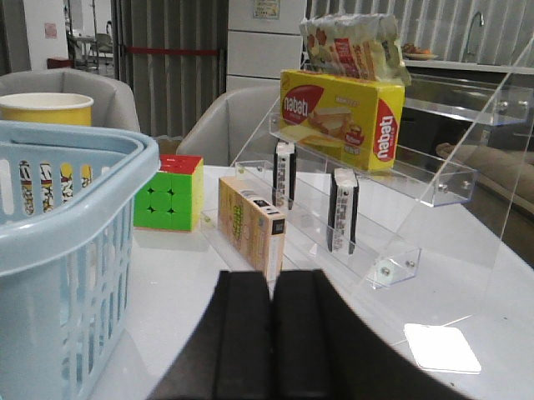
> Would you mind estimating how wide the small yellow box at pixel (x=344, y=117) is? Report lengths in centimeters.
9cm
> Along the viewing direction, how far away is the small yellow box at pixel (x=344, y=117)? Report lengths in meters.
Around 0.47m.
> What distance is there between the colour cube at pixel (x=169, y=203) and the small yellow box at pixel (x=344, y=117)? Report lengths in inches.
I'd say 11in.
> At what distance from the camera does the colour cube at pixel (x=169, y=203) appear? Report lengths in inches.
Maybe 23in.
